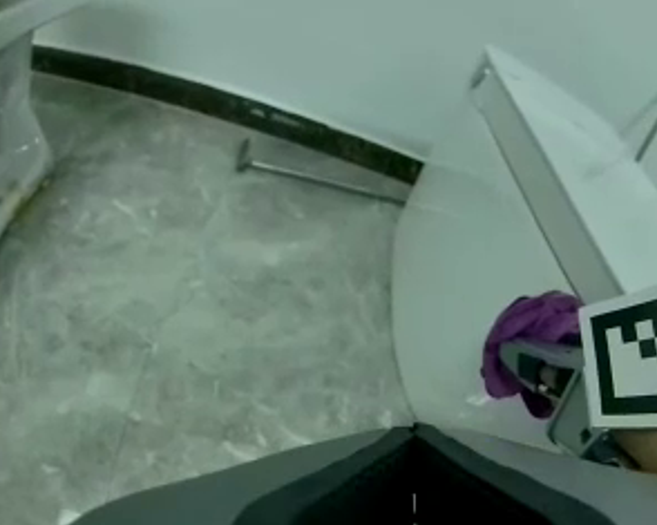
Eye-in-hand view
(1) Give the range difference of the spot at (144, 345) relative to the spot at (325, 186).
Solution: -15.2 inches.
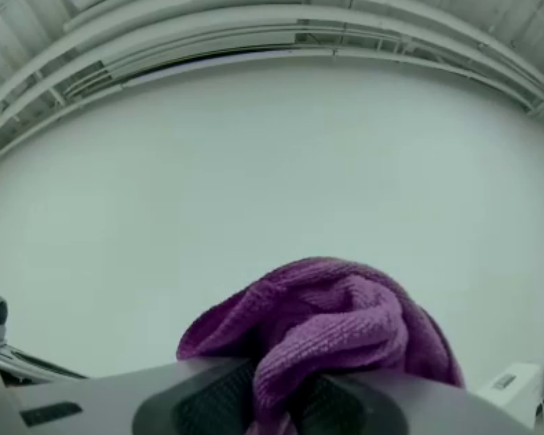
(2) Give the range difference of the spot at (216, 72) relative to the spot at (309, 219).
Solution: 14.5 inches.
